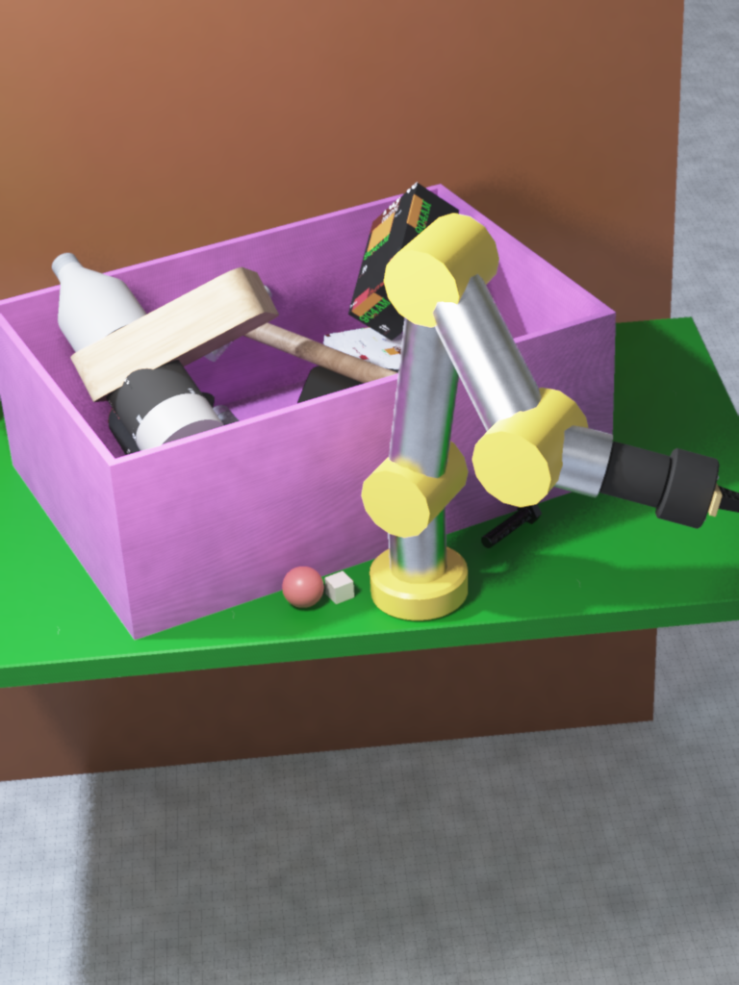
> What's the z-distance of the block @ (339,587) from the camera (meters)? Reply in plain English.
Around 2.11 meters.
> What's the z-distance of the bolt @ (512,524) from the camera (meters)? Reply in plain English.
Around 2.20 meters.
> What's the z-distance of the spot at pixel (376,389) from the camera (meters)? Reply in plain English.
Around 2.07 meters.
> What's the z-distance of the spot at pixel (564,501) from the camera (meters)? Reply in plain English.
Around 2.27 meters.
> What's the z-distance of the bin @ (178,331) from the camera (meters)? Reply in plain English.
Around 2.07 meters.
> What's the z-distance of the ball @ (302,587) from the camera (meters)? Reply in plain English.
Around 2.09 meters.
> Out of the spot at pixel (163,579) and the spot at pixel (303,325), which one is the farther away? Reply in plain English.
I think the spot at pixel (303,325).
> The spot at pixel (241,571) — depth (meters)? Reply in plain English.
Roughly 2.11 meters from the viewpoint.
